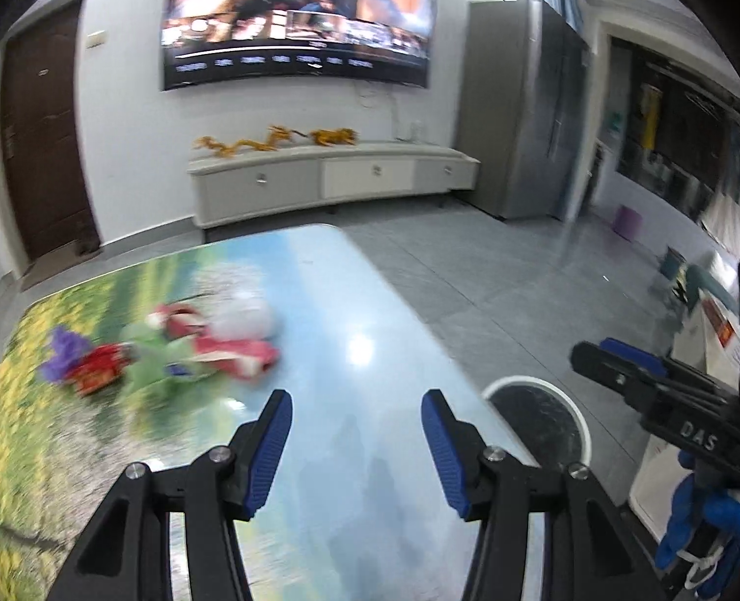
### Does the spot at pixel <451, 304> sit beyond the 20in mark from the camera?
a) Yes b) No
a

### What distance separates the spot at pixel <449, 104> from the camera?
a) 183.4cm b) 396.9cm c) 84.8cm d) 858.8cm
a

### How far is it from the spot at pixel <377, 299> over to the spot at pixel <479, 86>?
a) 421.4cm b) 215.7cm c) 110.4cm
b

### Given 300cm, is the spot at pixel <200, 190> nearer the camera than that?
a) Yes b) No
a

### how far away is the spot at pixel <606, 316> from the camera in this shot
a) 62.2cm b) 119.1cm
b

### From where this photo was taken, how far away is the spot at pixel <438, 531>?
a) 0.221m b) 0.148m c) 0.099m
b

